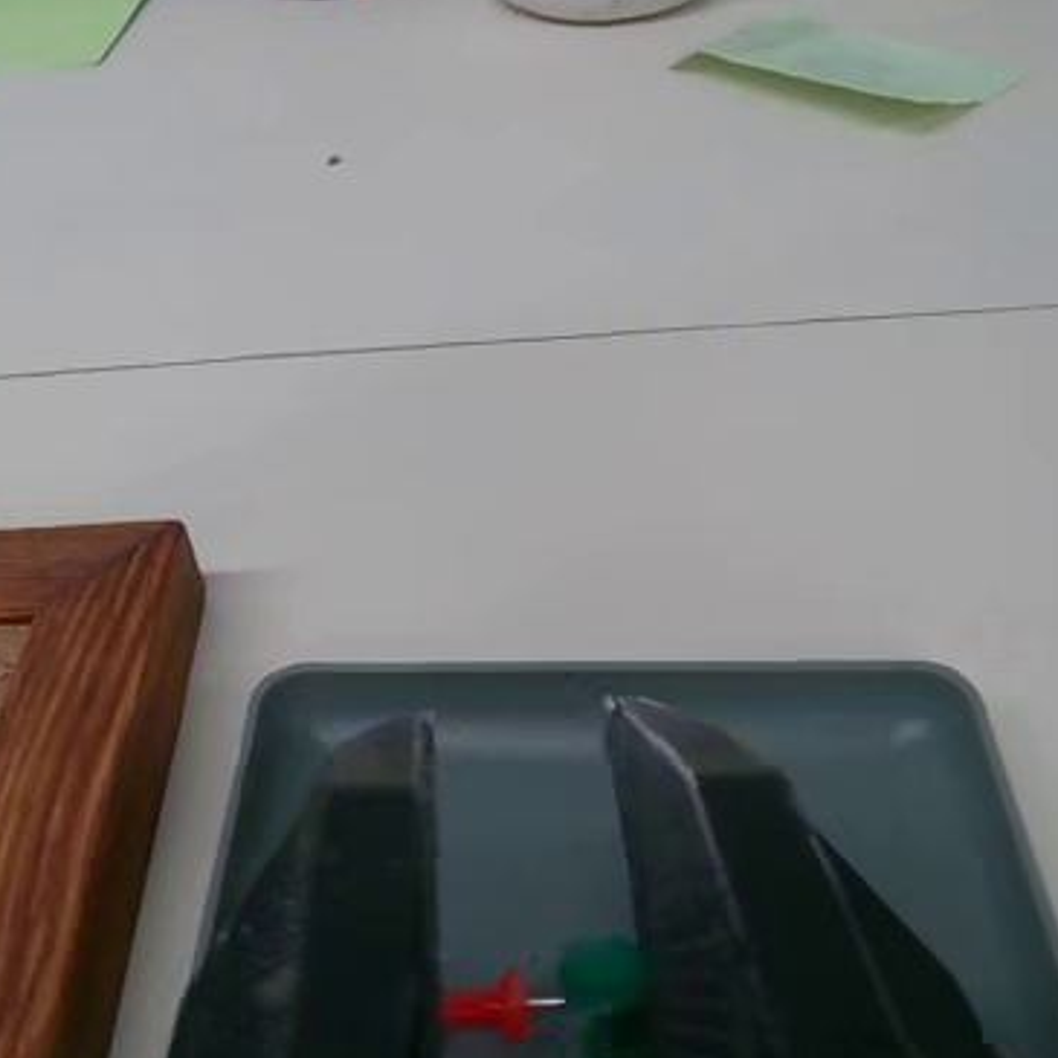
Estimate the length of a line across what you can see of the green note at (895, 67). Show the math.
Actual size: about 7.6 cm
Opposite edges: (725, 37), (1007, 88)
Size in the image = sqrt((1007 - 725)^2 + (88 - 37)^2) = 287 px
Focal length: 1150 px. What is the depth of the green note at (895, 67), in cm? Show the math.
Distance from the camera = focal length * actual size / size in the image = 1150 * 7.6 / 287 = 30.5 cm
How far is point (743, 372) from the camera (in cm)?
21.5
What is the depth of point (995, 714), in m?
0.158
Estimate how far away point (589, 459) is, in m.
0.199
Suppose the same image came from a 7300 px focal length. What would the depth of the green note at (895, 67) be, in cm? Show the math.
Distance from the camera = focal length * actual size / size in the image = 7300 * 7.6 / 287 = 193.3 cm
